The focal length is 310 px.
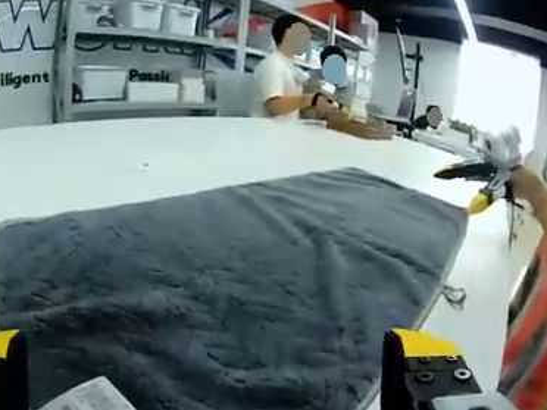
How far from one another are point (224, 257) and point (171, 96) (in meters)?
2.58

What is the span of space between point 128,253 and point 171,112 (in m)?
2.92

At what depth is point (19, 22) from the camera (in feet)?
5.00

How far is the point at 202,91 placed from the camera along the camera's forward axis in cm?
271.3

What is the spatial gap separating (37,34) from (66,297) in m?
2.68

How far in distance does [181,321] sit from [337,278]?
15.5 cm

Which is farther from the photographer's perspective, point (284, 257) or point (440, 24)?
point (440, 24)

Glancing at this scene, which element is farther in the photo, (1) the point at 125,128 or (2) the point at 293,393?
(1) the point at 125,128

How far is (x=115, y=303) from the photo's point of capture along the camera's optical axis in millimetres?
199

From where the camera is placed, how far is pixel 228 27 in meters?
2.79

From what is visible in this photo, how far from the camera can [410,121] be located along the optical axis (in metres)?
2.13

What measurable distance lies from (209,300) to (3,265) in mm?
186

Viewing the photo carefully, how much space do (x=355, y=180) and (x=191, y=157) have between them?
1.126 ft

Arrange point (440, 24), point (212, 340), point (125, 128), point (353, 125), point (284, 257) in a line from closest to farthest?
point (212, 340)
point (284, 257)
point (125, 128)
point (353, 125)
point (440, 24)

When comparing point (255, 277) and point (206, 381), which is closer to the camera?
point (206, 381)

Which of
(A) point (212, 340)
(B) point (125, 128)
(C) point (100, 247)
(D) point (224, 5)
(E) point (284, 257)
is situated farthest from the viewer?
(D) point (224, 5)

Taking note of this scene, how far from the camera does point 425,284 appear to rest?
0.31m

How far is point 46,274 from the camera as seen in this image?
0.661ft

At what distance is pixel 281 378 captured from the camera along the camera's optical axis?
17.3 centimetres

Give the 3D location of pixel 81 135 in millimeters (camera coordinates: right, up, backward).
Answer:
(-505, 188, -704)

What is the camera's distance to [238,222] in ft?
1.21

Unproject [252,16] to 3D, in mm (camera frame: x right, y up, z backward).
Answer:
(-142, 2173, -3157)

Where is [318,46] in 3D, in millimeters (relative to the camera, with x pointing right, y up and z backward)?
(709, 2137, -3871)
